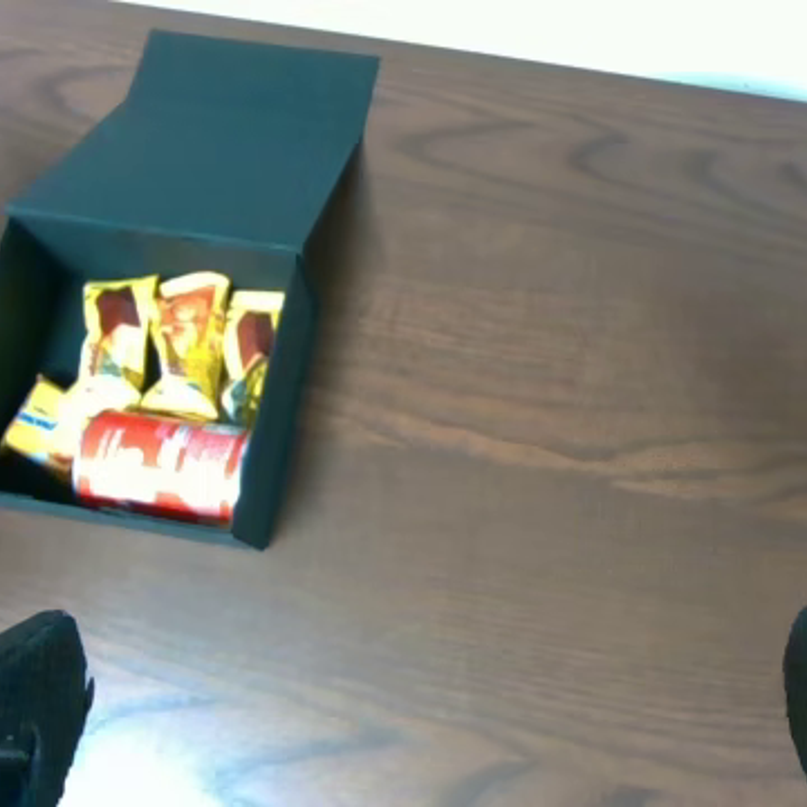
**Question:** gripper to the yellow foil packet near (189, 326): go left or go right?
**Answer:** left

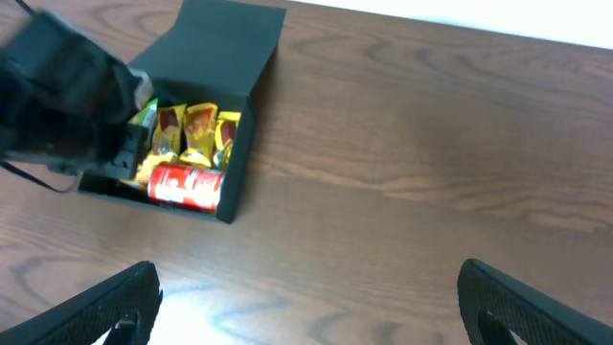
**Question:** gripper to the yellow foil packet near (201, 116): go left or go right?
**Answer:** left

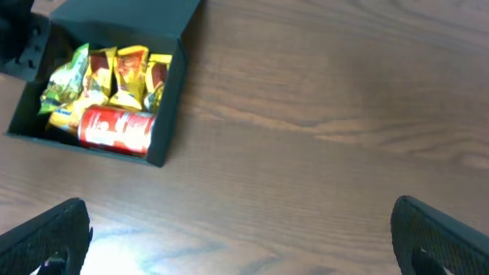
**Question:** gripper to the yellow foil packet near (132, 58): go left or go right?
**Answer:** left

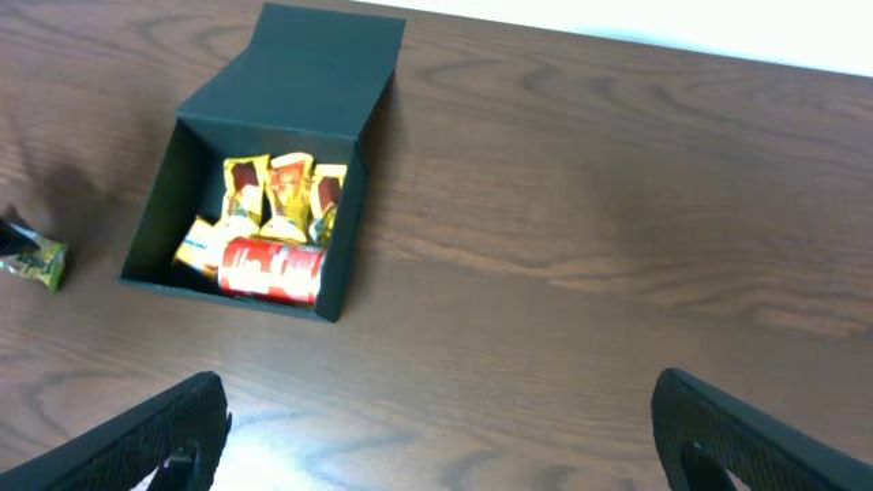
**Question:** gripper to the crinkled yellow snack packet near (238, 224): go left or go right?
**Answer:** left

